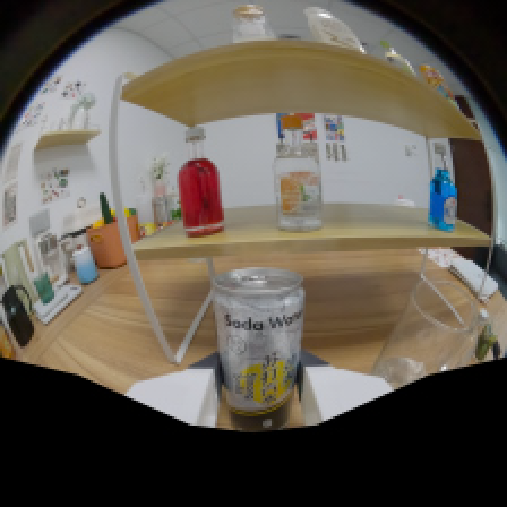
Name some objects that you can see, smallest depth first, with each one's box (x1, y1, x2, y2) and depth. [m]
clear glass bottle: [274, 115, 321, 231]; 0.135 m
red liquid bottle: [179, 127, 224, 238]; 0.153 m
orange basket: [86, 215, 140, 267]; 0.503 m

